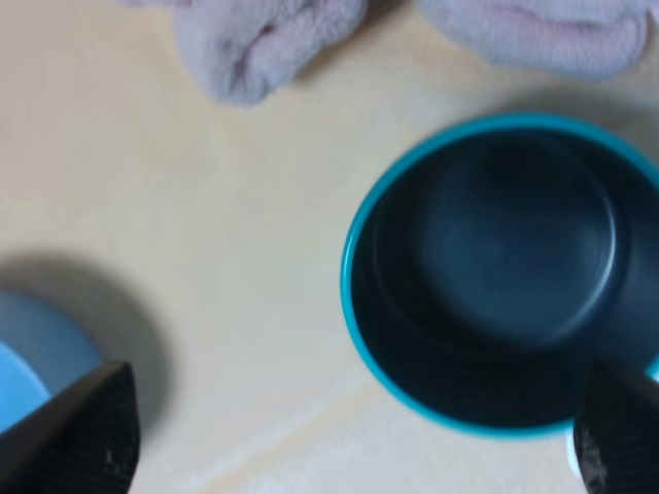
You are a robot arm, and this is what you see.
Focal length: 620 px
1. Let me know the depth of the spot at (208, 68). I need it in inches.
9.1 in
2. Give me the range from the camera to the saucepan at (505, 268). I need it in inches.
10.4 in
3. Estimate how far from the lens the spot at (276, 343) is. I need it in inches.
11.3 in
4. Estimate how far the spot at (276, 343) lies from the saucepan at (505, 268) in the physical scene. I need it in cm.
10.7 cm
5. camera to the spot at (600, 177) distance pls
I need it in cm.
24.8 cm
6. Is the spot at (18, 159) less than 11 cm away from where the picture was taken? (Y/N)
N
